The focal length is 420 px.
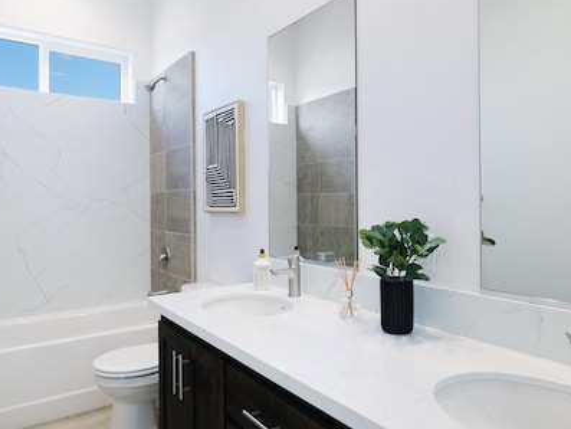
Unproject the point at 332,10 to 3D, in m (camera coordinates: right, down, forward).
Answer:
(0.20, -0.83, 1.71)

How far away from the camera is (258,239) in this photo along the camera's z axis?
2263 mm

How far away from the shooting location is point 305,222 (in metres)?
1.91

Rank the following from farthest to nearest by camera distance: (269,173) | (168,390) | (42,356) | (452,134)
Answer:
(42,356), (269,173), (168,390), (452,134)

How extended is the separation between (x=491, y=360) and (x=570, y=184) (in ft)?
1.59

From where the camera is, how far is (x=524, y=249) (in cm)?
112

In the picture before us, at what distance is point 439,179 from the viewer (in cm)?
132

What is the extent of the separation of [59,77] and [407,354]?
338 cm

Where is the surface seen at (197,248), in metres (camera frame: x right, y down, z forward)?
(-0.58, 0.22, 2.87)

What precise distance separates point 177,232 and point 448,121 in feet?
7.46

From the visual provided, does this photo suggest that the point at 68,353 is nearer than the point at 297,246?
No

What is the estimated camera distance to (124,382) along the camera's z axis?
2118 millimetres

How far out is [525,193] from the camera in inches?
44.5

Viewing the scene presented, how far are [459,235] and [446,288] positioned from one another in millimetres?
169

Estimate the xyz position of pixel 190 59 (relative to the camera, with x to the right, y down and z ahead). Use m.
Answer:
(-0.64, -1.05, 2.87)

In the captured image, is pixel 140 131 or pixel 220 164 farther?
pixel 140 131

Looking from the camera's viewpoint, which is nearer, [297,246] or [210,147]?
[297,246]

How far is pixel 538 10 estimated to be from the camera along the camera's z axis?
1.10 m

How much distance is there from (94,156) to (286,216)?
2.10m

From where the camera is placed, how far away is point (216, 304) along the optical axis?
1844 millimetres

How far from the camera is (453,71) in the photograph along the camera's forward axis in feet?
4.15

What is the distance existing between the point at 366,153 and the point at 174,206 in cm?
195

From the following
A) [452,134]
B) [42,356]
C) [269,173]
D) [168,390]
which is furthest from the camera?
[42,356]
